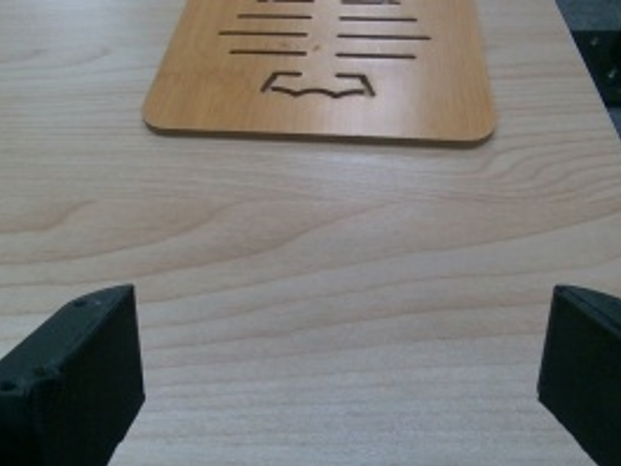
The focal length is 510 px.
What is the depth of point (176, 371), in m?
0.146
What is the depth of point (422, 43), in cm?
22.6
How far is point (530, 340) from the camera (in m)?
0.148
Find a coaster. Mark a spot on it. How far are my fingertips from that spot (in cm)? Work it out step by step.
Where the fingertips would meet: pixel (339, 310), depth ≈ 11.2 cm
Coaster: pixel (352, 69), depth ≈ 21.7 cm
Forward = object depth - fingertip depth = 21.7 - 11.2 = 10.5 cm
Right of the fingertips ≈ 1.4 cm
Down from the fingertips ≈ -9.7 cm
Distance = √(forward² + right² + down²) = √(10.5² + 1.4² + (-9.7)²) = 14.4 cm
